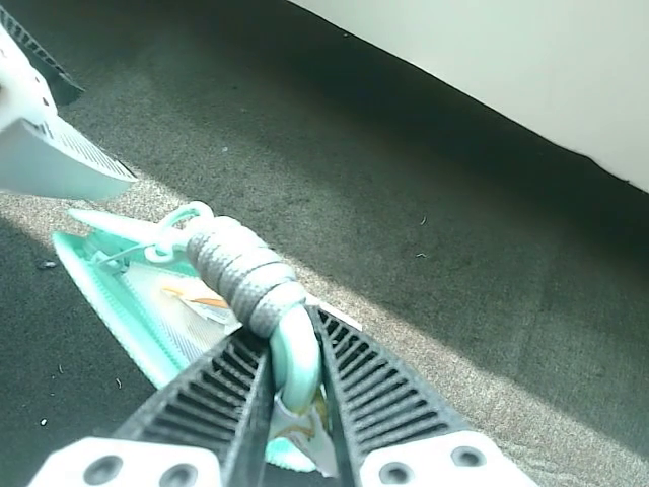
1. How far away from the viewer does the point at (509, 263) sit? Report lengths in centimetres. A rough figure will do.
Somewhere near 39 cm.
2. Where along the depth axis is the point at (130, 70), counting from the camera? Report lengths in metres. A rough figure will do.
The point at (130, 70) sits about 0.42 m away.
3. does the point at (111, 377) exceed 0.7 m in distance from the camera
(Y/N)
N.
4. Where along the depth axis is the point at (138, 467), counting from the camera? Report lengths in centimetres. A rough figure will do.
7 cm.
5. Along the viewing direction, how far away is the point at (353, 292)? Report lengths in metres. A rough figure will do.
Approximately 0.36 m.
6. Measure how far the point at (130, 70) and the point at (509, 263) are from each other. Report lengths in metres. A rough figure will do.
My estimate is 0.38 m.
